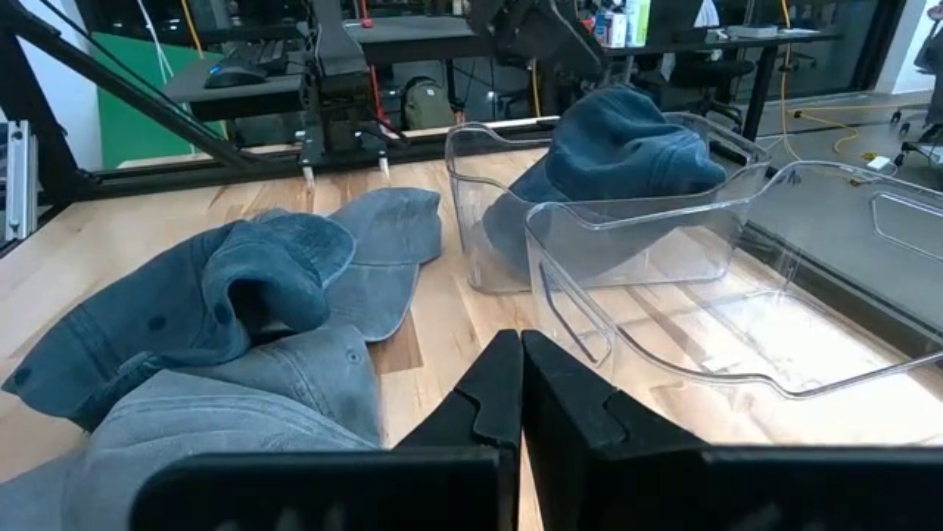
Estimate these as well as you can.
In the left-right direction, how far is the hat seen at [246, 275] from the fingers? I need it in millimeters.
Left by 130 mm.
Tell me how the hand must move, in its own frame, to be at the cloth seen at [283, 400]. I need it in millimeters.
Left by 104 mm, down by 84 mm and forward by 93 mm.
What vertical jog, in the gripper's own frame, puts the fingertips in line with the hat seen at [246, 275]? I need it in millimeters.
Down by 34 mm.
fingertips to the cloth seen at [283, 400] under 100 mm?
No.
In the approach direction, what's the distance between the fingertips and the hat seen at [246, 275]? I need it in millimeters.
129 mm.
